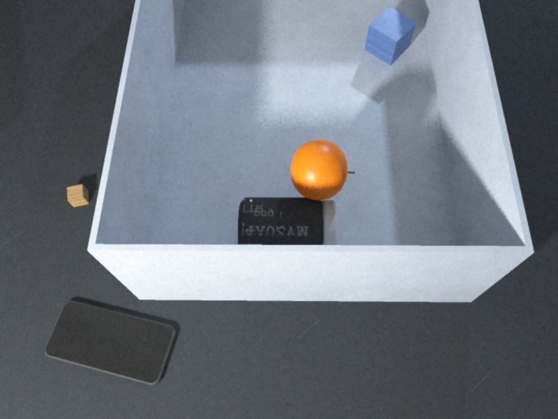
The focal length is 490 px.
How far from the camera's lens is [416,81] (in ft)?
2.389

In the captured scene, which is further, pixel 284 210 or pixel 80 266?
pixel 80 266

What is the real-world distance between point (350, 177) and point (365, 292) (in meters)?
0.172

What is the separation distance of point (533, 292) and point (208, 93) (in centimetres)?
51.1

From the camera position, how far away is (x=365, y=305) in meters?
0.590

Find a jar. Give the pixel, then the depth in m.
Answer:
[287,221], 0.549 m

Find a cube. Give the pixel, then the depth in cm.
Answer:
(77, 195), 64.0 cm

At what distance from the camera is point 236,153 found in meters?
0.682

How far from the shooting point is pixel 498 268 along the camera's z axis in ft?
1.559

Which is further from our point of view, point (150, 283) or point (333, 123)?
point (333, 123)

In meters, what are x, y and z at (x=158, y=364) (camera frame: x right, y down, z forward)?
(-0.137, 0.176, 0.558)

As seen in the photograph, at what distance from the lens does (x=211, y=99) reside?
723 mm

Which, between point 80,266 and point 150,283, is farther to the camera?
point 80,266

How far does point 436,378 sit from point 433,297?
9.0 centimetres

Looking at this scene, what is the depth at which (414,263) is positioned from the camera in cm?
46.6

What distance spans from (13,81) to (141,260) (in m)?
0.463

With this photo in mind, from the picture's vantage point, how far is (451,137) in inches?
25.31

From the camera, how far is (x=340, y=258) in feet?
1.492

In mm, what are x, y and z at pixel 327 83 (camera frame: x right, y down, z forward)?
(72, -187, 730)

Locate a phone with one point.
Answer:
(111,342)
